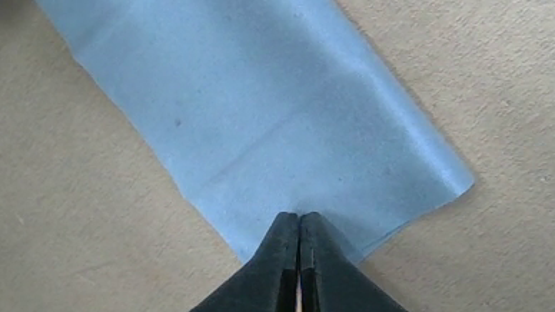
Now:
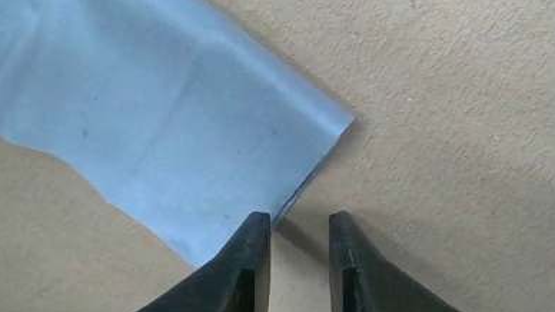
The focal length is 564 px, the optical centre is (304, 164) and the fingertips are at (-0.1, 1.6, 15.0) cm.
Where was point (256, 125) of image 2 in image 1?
[371, 160]
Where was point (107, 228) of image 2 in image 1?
[179, 225]
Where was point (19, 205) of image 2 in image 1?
[90, 179]
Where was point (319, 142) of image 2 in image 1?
[435, 195]
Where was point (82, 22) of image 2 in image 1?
[210, 9]
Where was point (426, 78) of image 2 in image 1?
out of view
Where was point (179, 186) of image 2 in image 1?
[265, 199]
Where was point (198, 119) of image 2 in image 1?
[307, 137]
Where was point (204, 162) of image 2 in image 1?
[300, 181]
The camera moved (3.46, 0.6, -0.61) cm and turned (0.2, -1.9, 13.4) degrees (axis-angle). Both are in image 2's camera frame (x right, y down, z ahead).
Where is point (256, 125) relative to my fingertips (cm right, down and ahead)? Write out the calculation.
Same point in image 1: (371, 160)
Lens distortion: small
With the camera's turn undone = (371, 160) rotated by (-0.2, 1.9, -13.4) degrees = (387, 144)
Shift in x = 387 - 256 = 131 px
Pixels from centre = 387 - 304 = 83 px
Depth = (focal length * move right - pixels from centre * move ahead) / shift = (564 * 3.46 - 83 * (-0.61)) / 131 = (1951.44 - (-50.63)) / 131 = 2002.07 / 131 = 15.3 cm
Right of the camera = (x - centre x) * depth / focal length = (256 - 304) * 15.3 / 564 = -1.3 cm
Down from the camera = (y - centre y) * depth / focal length = (125 - 164) * 15.3 / 564 = -1.1 cm
From the fingertips = (right, down, depth) - fingertips = (-1.3, -1.1, 15.3) - (-0.1, 1.6, 15.0) = (-1.2, -2.7, 0.3) cm
If I closed now, would that point be between the fingertips? no
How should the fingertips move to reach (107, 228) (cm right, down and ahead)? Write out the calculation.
Same point in image 1: (179, 225)
Lens distortion: small
With the camera's turn undone = (179, 225) rotated by (-0.2, 1.9, -13.4) degrees = (216, 252)
Shift in x = 216 - 107 = 109 px
Pixels from centre = 216 - 304 = -88 px
Depth = (focal length * move right - pixels from centre * move ahead) / shift = (564 * 3.46 - (-88) * (-0.61)) / 109 = (1951.44 - 53.68) / 109 = 1897.76 / 109 = 17.4 cm
Right of the camera = (x - centre x) * depth / focal length = (107 - 304) * 17.4 / 564 = -6.1 cm
Down from the camera = (y - centre y) * depth / focal length = (228 - 164) * 17.4 / 564 = 2.0 cm
From the fingertips = (right, down, depth) - fingertips = (-6.1, 2.0, 17.4) - (-0.1, 1.6, 15.0) = (-6.0, 0.4, 2.4) cm
If I closed now, would that point be between the fingertips? no
